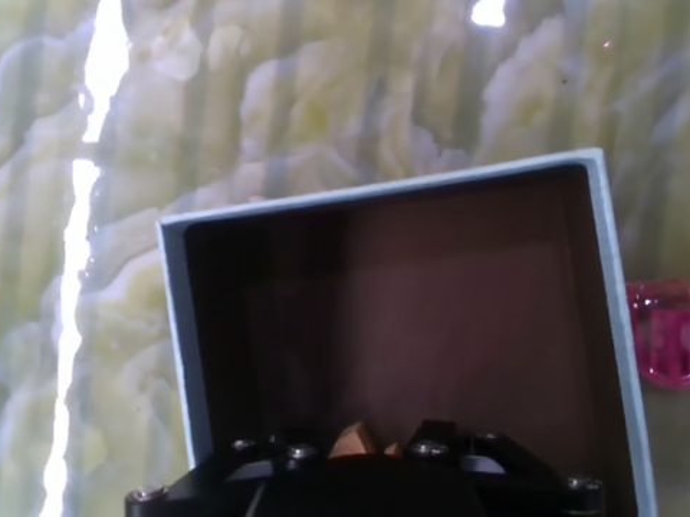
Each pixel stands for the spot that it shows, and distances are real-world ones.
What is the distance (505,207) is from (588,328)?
5.9 cm

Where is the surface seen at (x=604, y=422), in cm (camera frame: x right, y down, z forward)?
(9.2, 5.9, 22.8)

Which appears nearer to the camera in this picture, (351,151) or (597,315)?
(597,315)

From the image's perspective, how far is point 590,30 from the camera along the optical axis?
0.861ft

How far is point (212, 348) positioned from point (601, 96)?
0.184 meters

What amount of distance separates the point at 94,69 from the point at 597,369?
0.826 feet

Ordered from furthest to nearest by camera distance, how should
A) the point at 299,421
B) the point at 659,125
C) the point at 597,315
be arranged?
the point at 299,421, the point at 659,125, the point at 597,315

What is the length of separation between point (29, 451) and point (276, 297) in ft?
0.453

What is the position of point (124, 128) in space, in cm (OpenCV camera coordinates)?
(-9.9, -5.8, 29.7)

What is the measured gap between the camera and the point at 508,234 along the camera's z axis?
0.881 feet

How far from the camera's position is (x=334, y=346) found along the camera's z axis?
282 mm

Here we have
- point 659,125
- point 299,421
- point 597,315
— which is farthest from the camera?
point 299,421

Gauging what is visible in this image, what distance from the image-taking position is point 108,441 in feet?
0.993

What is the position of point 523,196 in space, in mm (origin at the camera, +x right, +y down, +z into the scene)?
(75, -26, 267)

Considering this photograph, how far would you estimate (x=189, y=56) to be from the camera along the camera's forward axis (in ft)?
0.956

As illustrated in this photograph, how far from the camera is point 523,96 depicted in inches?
10.53

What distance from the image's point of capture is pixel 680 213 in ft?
0.847

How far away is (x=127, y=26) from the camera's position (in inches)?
11.65

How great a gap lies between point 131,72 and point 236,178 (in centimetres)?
6.8

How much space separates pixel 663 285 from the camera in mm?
252

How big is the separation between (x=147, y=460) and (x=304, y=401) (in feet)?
0.257

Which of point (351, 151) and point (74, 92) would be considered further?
point (74, 92)

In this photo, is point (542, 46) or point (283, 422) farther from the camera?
point (283, 422)
